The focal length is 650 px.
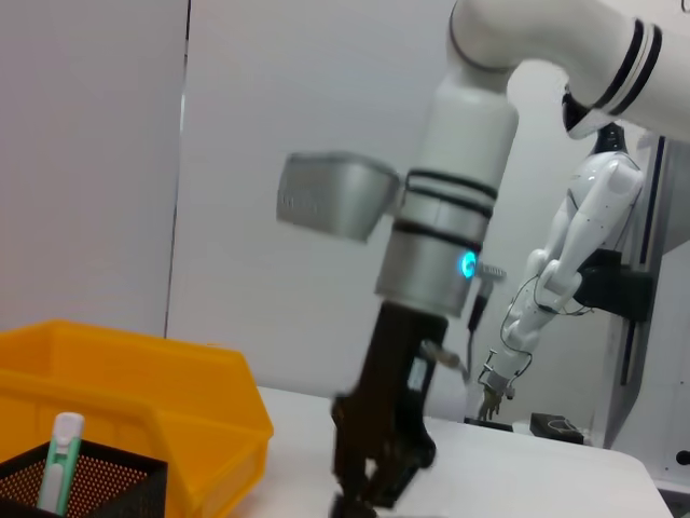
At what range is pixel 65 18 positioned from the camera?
2.043 feet

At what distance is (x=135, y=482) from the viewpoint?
359 mm

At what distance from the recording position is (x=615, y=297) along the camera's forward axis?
187.2 cm

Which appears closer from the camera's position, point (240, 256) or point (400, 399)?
point (400, 399)

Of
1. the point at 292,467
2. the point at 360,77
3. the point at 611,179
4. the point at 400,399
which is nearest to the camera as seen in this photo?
the point at 400,399

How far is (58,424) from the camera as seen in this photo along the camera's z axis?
0.36 m

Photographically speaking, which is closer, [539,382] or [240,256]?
[240,256]

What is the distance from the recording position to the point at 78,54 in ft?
2.12

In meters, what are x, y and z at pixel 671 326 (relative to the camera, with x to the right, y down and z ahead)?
(0.915, 0.178, 1.818)

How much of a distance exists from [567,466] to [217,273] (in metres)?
0.47

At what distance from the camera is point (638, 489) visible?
2.131 ft

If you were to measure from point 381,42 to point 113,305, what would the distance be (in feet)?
1.44

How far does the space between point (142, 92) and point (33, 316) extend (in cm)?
28.4

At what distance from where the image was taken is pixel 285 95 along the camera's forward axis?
80.9cm

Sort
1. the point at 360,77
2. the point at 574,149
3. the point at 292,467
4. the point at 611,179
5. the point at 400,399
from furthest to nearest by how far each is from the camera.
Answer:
1. the point at 574,149
2. the point at 611,179
3. the point at 360,77
4. the point at 292,467
5. the point at 400,399

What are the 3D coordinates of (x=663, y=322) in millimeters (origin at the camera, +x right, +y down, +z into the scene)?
(895, 167, 1821)

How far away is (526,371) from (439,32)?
6.149 feet

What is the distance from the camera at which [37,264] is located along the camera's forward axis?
629 mm

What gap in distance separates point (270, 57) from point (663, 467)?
1.67 metres

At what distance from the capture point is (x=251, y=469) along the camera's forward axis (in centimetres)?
51.0

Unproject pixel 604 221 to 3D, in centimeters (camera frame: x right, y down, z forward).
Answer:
(71.5, -10.6, 177.3)

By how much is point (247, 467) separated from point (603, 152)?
1702mm
